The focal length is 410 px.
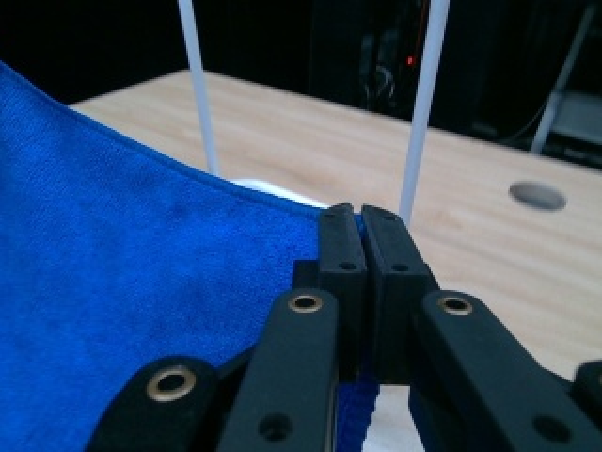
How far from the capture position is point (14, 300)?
0.621 ft

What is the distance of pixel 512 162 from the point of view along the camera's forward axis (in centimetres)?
41.6

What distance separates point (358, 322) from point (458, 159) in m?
0.390

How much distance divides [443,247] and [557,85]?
1.358 meters

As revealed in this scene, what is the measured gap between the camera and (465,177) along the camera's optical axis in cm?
39.3

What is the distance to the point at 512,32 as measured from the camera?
1.661 metres

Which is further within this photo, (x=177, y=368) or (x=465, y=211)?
(x=465, y=211)

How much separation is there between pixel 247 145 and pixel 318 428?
42.2 cm

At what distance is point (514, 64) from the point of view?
1.713 m

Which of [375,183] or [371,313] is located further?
[375,183]

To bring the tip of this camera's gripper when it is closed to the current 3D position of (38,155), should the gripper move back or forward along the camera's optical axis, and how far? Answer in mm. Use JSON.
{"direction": "forward", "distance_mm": 93}

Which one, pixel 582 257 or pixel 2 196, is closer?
pixel 2 196

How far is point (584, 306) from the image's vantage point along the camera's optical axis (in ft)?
0.848

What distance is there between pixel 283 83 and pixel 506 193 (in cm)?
141.9

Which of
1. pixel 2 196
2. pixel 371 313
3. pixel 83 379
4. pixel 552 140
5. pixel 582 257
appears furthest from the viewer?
pixel 552 140

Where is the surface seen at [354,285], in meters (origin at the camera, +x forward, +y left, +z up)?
(0.077, -0.010, -0.011)

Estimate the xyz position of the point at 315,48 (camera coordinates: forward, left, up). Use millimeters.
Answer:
(1537, -55, 670)

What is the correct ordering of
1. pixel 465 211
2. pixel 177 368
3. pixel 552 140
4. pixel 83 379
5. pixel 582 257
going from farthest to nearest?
pixel 552 140 > pixel 465 211 > pixel 582 257 > pixel 83 379 > pixel 177 368

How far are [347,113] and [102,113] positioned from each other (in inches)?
12.12

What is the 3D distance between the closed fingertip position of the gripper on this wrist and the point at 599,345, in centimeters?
21.4

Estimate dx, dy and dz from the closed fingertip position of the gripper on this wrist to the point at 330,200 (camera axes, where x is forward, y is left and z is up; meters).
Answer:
(0.251, -0.011, 0.029)

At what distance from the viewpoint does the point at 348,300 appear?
0.255ft

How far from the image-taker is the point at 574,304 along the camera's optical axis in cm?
26.0

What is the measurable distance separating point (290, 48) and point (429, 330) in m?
1.696

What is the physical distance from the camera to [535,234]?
1.049ft

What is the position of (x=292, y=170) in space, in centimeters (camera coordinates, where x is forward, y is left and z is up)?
(40.7, 0.8, 5.5)

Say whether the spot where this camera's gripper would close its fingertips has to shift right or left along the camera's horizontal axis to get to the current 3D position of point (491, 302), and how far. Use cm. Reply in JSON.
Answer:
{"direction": "right", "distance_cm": 11.1}
